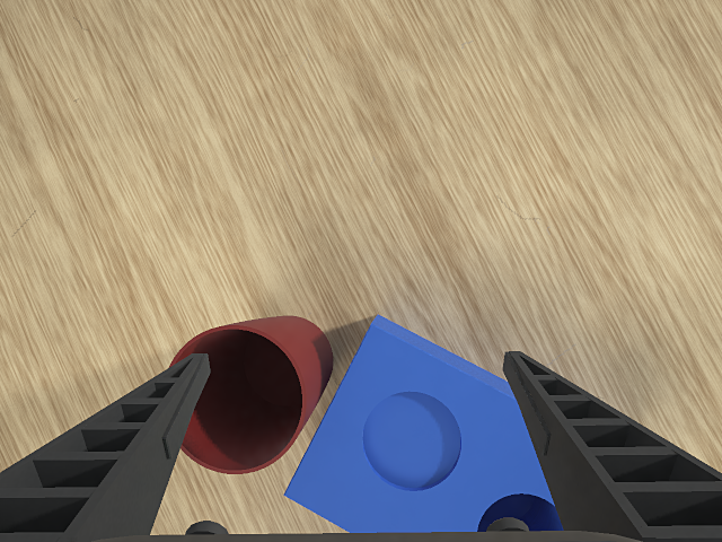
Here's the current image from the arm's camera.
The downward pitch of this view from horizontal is 85 deg.
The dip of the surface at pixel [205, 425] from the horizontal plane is 89 deg.
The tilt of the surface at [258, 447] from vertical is 1 deg.
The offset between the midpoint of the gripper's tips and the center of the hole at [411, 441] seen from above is 44 mm.
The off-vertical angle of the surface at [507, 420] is 90 deg.
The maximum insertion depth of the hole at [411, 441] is 3 mm.
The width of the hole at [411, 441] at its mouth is 38 mm.
